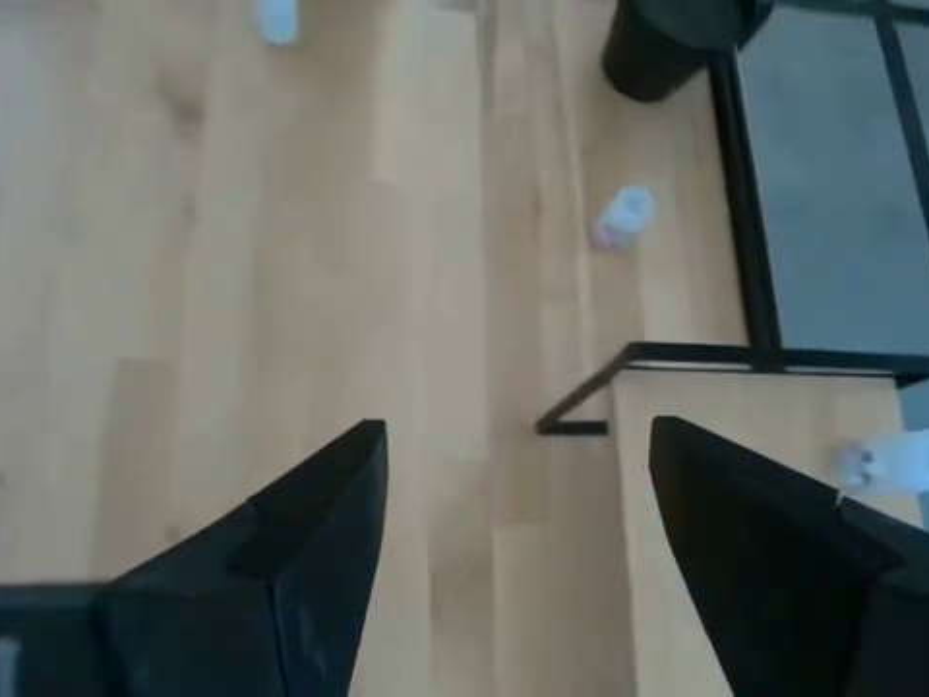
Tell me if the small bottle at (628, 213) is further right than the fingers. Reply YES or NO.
YES
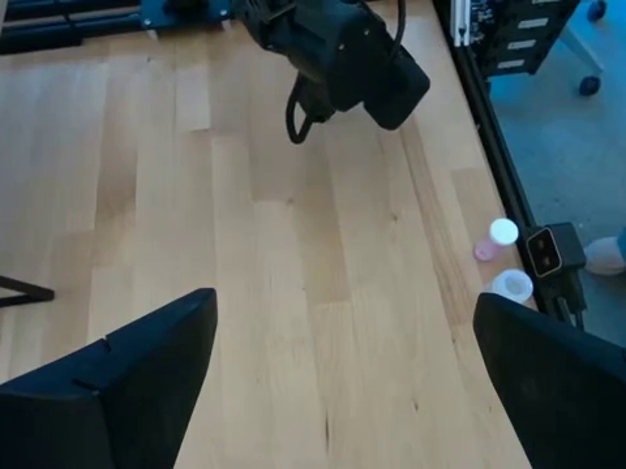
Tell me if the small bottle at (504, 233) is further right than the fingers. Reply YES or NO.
YES
